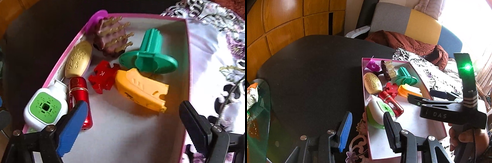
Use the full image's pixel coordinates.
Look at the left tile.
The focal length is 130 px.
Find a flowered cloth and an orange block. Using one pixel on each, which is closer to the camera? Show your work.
Flowered cloth: pixel (239, 65), depth ≈ 17.9 cm
Orange block: pixel (142, 90), depth ≈ 14.2 cm
Depths: 14.2 < 17.9
Closer: orange block
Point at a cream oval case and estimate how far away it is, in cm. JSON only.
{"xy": [79, 62], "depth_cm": 17.7}
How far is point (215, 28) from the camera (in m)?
0.234
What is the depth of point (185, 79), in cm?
15.3
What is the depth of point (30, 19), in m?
0.388
